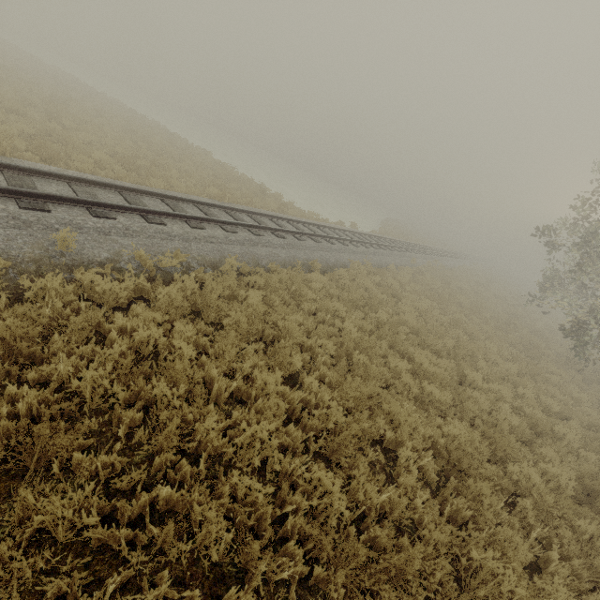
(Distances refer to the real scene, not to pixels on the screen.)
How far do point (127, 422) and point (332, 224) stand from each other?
1844 centimetres

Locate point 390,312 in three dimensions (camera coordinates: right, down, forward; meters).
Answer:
(3.21, 0.45, 10.63)

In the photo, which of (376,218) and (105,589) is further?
(376,218)

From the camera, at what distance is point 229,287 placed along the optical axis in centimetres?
769

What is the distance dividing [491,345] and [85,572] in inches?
499

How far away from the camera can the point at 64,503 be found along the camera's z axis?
2785 millimetres

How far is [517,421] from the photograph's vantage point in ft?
24.7

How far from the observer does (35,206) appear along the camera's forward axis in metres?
6.04

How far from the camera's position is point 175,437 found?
11.6 ft

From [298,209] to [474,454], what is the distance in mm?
16838

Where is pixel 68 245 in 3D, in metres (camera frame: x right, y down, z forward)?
(-4.44, -1.05, 5.76)

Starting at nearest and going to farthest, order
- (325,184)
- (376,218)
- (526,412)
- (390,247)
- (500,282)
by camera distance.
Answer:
(526,412) < (390,247) < (500,282) < (376,218) < (325,184)

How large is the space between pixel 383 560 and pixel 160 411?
329 cm

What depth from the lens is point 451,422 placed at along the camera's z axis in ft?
20.9

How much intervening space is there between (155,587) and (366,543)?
97.8 inches

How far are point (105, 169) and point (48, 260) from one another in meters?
8.00

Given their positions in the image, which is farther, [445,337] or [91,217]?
[445,337]

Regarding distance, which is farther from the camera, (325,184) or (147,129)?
(325,184)

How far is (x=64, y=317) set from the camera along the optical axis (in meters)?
4.73

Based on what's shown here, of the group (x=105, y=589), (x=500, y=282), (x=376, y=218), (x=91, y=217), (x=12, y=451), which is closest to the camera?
(x=105, y=589)

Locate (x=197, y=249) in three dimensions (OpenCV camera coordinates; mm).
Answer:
(-2733, -1336, 7988)
